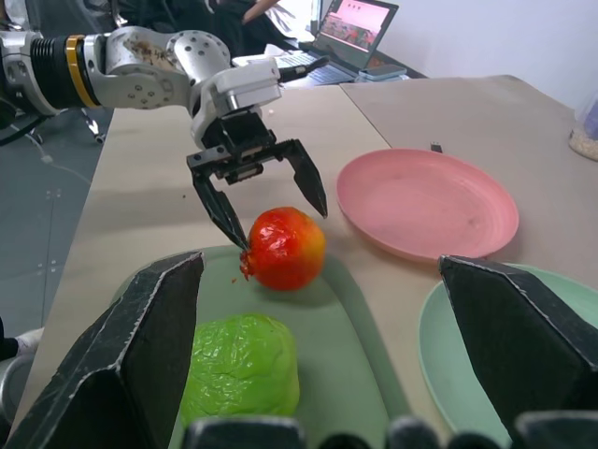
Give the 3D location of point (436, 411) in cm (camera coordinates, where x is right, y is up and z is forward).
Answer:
(9.2, -12.2, 24.1)

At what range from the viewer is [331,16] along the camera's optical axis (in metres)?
1.220

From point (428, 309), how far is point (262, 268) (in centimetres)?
13.3

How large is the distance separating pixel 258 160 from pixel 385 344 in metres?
0.179

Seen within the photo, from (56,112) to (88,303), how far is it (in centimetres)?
17.3

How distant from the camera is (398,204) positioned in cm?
41.4

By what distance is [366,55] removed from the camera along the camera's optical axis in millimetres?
1127

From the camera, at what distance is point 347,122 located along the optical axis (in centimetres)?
58.0

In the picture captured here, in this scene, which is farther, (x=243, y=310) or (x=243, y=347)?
(x=243, y=310)

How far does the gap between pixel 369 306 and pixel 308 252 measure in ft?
0.240

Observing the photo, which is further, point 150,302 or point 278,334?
point 278,334

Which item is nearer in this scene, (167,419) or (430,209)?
(167,419)

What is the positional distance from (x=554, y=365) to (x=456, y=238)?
1.093 feet

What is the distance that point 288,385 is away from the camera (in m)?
0.203

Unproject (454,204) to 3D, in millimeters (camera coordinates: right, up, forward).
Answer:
(180, 22, 420)

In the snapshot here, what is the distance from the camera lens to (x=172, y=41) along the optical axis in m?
0.319

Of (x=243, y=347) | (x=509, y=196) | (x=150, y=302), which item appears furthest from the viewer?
(x=509, y=196)

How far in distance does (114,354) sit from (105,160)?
1.565ft

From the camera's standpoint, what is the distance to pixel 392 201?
0.418 meters

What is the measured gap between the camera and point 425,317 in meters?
0.283

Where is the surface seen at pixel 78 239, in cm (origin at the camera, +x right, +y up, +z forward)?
(-21.3, -1.5, 35.9)

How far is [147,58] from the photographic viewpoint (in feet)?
1.003

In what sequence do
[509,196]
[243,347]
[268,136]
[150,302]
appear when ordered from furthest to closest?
1. [509,196]
2. [268,136]
3. [243,347]
4. [150,302]
